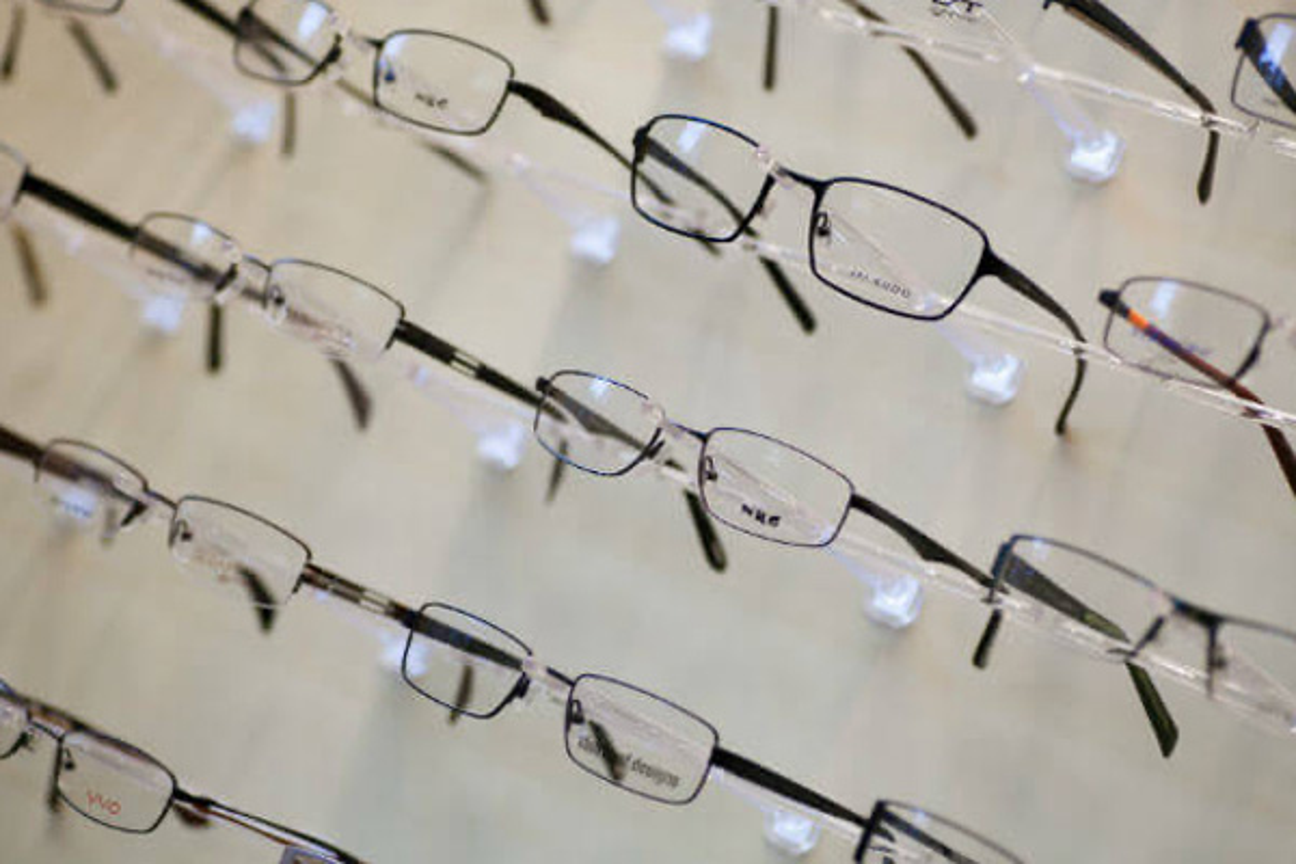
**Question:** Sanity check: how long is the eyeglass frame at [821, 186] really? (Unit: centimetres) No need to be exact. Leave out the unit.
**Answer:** 15

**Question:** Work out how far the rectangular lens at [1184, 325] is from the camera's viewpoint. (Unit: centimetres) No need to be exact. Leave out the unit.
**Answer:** 75

